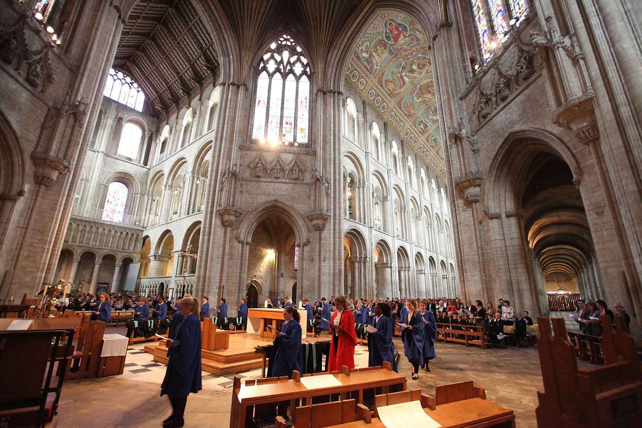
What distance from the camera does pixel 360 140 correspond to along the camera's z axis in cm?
2123

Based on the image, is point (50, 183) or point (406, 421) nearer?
point (406, 421)

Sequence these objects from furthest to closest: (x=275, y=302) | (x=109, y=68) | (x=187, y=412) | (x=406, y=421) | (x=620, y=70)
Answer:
(x=275, y=302)
(x=109, y=68)
(x=620, y=70)
(x=187, y=412)
(x=406, y=421)

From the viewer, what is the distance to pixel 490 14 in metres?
10.5

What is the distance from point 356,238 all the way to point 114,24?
15.7 meters

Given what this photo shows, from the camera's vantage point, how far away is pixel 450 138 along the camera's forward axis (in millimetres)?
10852

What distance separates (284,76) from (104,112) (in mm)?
14977

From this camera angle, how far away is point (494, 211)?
944 cm

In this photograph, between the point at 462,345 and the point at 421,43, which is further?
the point at 421,43

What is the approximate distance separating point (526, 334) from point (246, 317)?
9.70 meters

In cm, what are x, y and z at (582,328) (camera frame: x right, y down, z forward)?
(660, 289, 734)

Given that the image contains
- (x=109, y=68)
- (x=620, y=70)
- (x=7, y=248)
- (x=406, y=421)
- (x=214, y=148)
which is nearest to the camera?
(x=406, y=421)

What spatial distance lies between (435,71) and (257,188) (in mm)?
10024

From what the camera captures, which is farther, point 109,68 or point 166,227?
point 166,227

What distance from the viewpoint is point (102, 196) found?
2148 cm

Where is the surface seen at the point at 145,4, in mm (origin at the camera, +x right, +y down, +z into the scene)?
(-11047, -13209, 18297)

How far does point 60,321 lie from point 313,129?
15.5 metres

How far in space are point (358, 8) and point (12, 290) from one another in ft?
65.7

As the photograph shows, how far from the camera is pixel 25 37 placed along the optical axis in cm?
836

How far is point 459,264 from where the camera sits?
10.2 m

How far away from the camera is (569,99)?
630 centimetres

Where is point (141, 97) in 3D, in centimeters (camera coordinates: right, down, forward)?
(-1558, -1013, 2523)

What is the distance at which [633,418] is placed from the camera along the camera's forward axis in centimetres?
129
